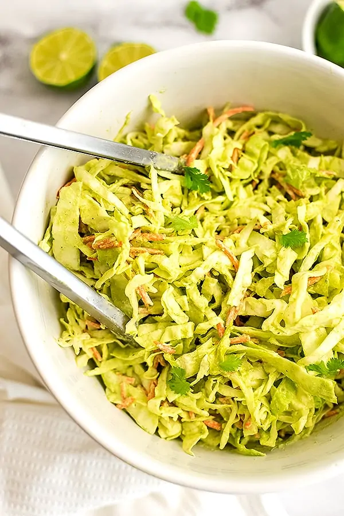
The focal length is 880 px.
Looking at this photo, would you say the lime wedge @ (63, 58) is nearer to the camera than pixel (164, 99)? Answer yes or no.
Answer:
no
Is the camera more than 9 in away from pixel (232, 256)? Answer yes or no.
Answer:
yes
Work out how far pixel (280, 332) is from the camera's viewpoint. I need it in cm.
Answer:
Close to 51.6 cm.
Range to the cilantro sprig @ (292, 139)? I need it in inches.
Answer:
About 22.5 in.
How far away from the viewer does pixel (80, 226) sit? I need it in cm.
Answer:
Depth: 54.2 cm.
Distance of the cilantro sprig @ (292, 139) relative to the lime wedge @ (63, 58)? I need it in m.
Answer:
Somewhere around 0.207 m.
